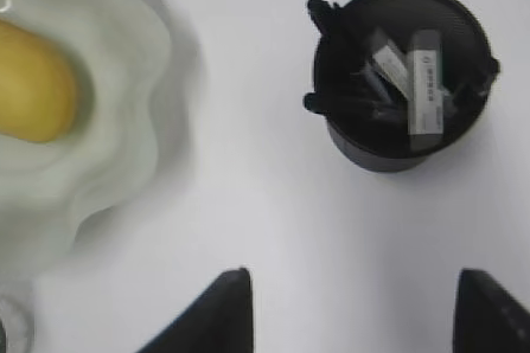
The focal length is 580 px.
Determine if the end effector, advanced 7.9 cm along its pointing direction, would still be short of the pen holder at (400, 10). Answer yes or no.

yes

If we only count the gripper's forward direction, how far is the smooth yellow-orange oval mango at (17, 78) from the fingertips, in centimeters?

21.5 cm

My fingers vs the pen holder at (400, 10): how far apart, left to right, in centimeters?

2.4 cm right

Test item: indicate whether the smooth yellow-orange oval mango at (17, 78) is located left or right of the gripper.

left

